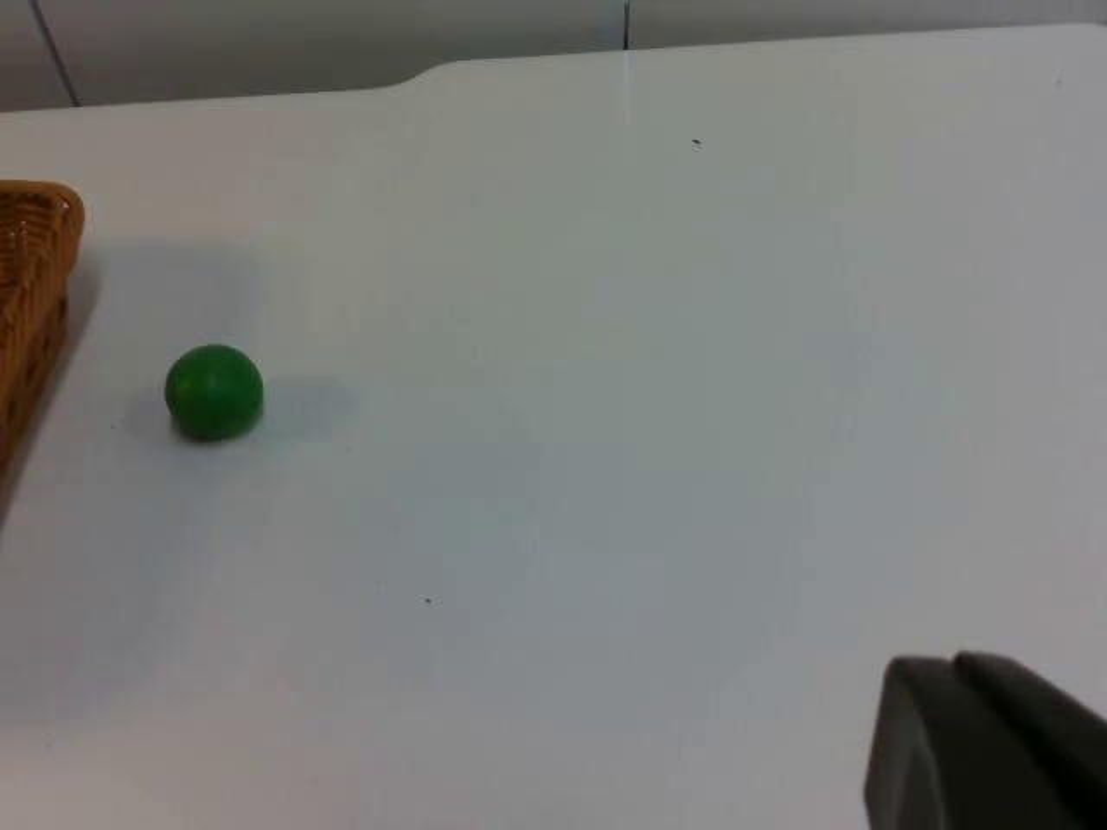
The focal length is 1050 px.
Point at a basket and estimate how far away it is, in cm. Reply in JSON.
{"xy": [40, 215], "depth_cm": 53.2}
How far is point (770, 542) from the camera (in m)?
0.47
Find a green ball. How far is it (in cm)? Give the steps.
Position in the image: (213, 384)
Endpoints: (193, 349), (236, 434)
Span in pixels = √((236 - 193)² + (434 - 349)²) = 95 px
Actual span ≈ 4.5 cm
Distance = focal length × actual span / span in pixels = 1050 × 4.5 / 95 = 49.7 cm
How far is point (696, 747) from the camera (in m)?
0.41
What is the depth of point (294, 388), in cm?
53.8
